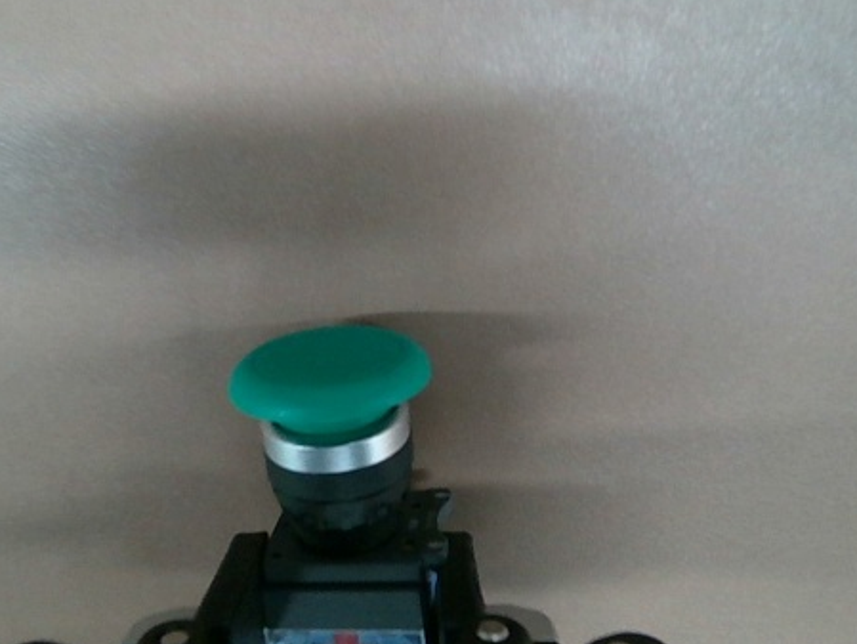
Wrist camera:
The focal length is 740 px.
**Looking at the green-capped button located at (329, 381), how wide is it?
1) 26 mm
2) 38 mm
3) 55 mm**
2)

